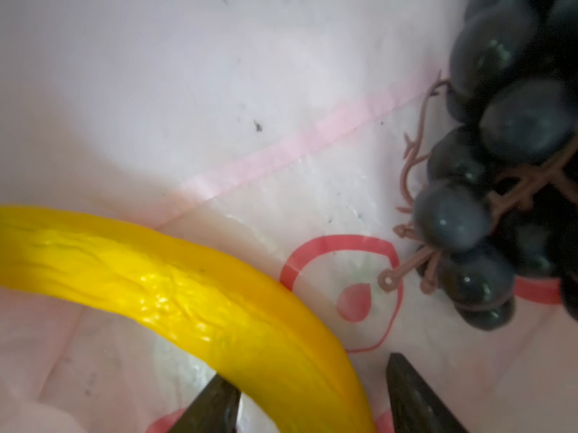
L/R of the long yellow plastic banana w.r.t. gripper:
left
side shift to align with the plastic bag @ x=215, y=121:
3.8 cm to the left
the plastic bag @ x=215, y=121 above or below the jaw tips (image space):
above
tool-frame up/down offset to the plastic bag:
8.0 cm up
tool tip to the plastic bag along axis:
4.2 cm
